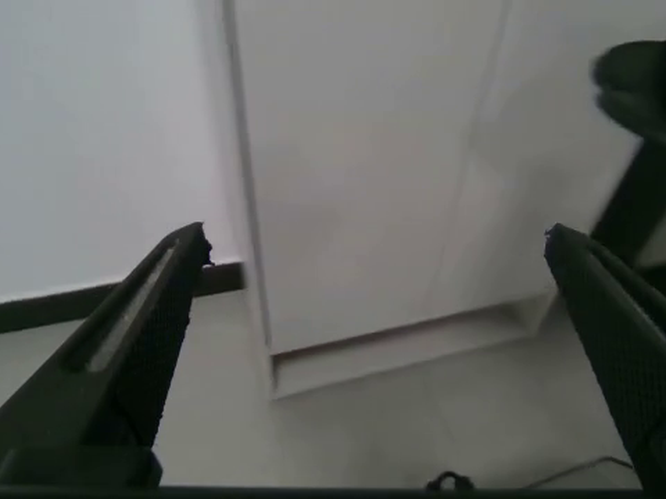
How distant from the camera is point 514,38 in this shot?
0.364m

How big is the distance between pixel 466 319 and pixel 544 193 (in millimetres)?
309

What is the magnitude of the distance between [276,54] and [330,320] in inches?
12.70

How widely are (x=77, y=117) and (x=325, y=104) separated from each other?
333 millimetres

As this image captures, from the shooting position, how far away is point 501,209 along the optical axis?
19.78 inches

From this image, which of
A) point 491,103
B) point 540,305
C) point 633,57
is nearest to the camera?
point 633,57

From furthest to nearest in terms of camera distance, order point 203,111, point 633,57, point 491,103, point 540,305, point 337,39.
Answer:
point 540,305, point 203,111, point 491,103, point 337,39, point 633,57

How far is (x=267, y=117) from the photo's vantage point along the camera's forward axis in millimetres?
332

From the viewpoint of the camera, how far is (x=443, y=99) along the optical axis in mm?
378

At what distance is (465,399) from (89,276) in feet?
1.914

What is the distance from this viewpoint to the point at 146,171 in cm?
58.0

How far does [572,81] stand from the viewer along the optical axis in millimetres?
415

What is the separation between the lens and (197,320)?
0.726m

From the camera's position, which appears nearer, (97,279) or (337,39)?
(337,39)

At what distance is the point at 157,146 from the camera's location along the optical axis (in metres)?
0.563

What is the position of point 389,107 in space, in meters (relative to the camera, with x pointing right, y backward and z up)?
(0.045, -0.366, 0.115)

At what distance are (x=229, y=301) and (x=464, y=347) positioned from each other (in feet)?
1.289

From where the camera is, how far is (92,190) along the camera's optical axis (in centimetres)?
57.3

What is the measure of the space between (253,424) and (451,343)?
0.334m

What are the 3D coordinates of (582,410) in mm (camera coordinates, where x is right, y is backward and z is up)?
(377, -668, -245)

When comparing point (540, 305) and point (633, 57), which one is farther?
point (540, 305)

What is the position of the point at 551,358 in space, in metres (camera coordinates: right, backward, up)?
(0.358, -0.728, -0.179)

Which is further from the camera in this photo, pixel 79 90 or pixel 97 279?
pixel 97 279
